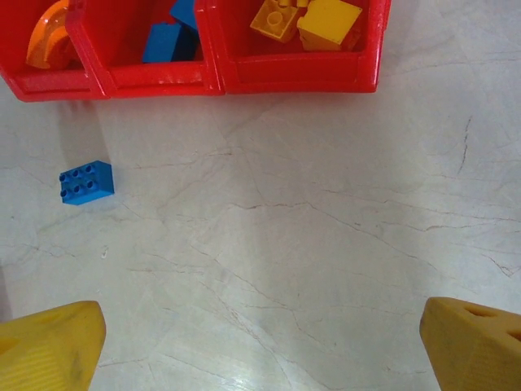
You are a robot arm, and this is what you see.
If the hand sits mid-frame, which side of it, left or right, has more room to spare because of the orange curved plastic arch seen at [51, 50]?
(A) left
(B) right
(B) right
If you slide a card upward over the picture from the bottom, which of the smaller blue brick seen at [85, 183] or the orange curved plastic arch disappears sooner?
(A) the smaller blue brick
(B) the orange curved plastic arch
(A) the smaller blue brick
Which way must the camera pan, right or left, for the smaller blue brick seen at [85, 183] to leave the frame without ever passing the middle?
(A) left
(B) right
(B) right
Suppose the lens faces south horizontally: is the orange curved plastic arch more to the east or west of the image centre?
(A) east
(B) west
(A) east
